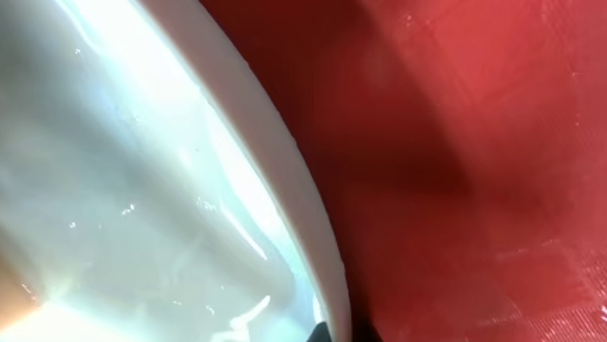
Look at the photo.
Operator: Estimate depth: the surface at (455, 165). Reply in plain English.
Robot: Seen from the camera, the surface at (455, 165) lies at a depth of 7.2 centimeters.
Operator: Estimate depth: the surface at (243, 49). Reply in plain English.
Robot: Seen from the camera, the surface at (243, 49) lies at a depth of 8.1 centimeters.
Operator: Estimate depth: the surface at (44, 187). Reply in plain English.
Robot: Seen from the camera, the surface at (44, 187) lies at a depth of 13.1 centimeters.
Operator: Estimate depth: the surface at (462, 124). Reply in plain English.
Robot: Seen from the camera, the surface at (462, 124) lies at a depth of 6.8 centimeters.
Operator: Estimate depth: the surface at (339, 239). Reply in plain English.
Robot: Seen from the camera, the surface at (339, 239) lies at a depth of 9.0 centimeters.
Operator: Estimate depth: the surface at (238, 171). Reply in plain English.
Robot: Seen from the camera, the surface at (238, 171) lies at a depth of 9.5 centimeters.
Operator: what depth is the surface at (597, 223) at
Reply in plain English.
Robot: From the viewpoint of this photo, the surface at (597, 223) is 6.5 centimeters away.
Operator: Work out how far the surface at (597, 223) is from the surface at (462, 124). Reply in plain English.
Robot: The surface at (597, 223) and the surface at (462, 124) sit about 2.6 centimeters from each other.
